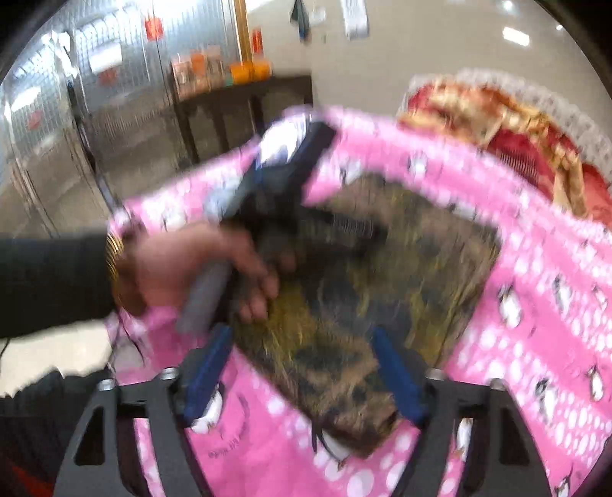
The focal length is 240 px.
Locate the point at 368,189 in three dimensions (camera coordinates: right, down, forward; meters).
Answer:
(0.092, -0.103, 0.307)

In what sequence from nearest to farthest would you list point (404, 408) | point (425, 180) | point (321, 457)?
1. point (404, 408)
2. point (321, 457)
3. point (425, 180)

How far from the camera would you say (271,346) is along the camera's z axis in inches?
6.82

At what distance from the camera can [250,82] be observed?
3.977 feet

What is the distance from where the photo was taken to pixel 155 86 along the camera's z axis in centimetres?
130.8

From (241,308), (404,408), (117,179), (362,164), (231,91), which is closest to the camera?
(404,408)

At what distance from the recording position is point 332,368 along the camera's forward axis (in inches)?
6.05

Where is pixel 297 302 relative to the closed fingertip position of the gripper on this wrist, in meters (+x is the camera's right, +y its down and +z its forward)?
(-0.006, -0.003, 0.065)

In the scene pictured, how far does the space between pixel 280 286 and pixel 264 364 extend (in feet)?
0.232

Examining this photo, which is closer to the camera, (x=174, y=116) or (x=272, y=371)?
(x=272, y=371)

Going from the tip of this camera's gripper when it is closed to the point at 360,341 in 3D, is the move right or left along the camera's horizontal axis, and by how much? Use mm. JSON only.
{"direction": "right", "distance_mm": 42}

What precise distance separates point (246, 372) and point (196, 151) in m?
2.159

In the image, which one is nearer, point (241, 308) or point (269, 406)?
point (269, 406)

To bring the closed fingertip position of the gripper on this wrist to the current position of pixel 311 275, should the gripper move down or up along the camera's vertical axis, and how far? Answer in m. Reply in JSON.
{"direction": "up", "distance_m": 0.025}

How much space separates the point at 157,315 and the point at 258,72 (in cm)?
176.5

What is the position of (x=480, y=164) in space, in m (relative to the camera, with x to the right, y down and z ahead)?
(0.355, -0.197, 0.338)

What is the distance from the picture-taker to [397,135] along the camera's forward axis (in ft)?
1.294

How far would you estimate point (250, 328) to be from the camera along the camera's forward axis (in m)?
0.187

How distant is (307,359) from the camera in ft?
0.528

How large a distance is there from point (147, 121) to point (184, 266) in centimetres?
223.9

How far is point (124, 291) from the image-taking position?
0.493 feet

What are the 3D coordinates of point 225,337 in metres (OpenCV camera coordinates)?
(-0.034, 0.033, 0.097)

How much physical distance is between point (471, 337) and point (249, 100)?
5.838 feet

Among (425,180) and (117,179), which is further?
(117,179)

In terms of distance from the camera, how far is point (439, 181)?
0.290 meters

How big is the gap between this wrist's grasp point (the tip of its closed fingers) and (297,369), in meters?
0.049

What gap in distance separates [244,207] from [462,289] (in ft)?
0.627
